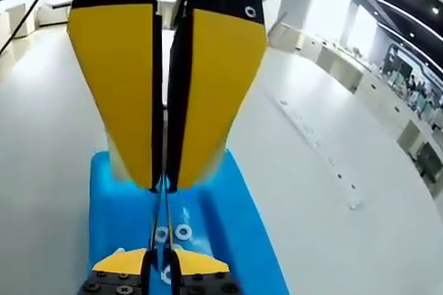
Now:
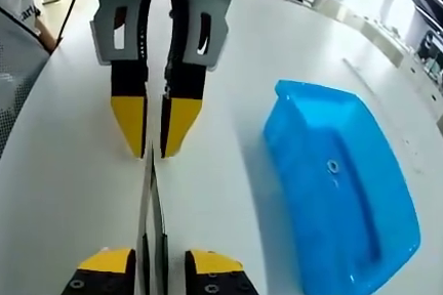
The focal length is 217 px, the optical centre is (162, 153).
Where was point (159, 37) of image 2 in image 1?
[55, 98]
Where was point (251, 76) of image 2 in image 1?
hidden
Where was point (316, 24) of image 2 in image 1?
hidden
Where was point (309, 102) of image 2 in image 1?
hidden
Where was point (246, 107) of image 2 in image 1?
hidden
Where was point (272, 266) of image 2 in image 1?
out of view
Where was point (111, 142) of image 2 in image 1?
out of view
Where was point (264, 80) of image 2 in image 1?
hidden
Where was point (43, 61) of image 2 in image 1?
out of view
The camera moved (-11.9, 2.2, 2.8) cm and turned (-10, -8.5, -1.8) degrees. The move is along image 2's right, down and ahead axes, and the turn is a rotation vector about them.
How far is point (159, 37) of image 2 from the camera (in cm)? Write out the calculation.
Match in image 1: (55, 98)
Lens distortion: too large to triangulate
Depth by eye ≈ 28.8 cm
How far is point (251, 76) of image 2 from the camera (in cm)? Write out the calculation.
Match in image 1: hidden, so can't triangulate
Depth by eye ≈ 23.7 cm
